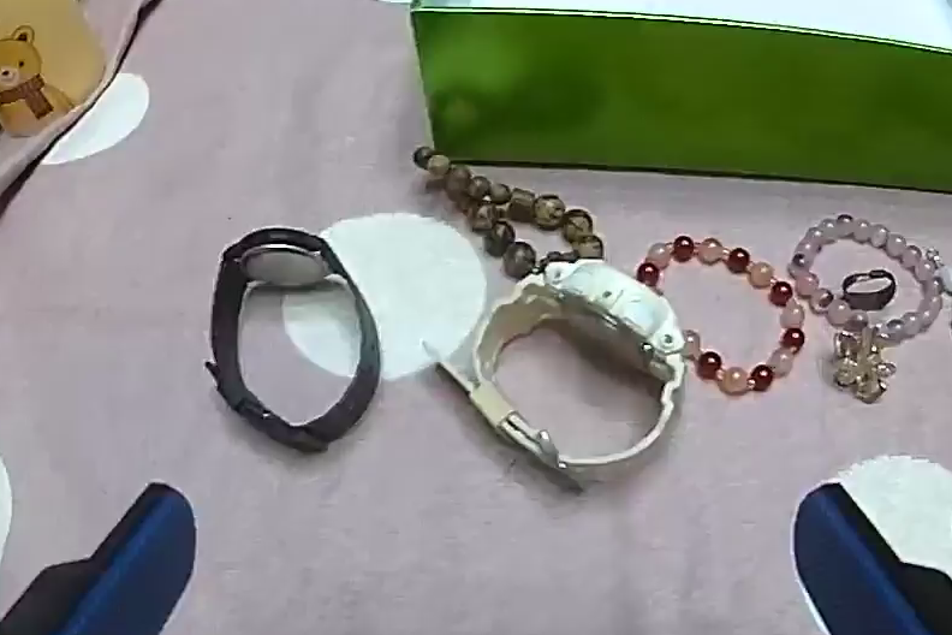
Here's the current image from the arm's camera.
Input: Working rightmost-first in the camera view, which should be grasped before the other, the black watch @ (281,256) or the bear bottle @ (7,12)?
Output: the black watch
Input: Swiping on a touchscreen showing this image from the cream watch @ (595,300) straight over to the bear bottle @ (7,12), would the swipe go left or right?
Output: left
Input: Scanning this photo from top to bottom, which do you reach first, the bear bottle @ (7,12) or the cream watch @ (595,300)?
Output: the bear bottle
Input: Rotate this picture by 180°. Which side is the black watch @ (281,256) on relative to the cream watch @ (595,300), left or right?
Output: right
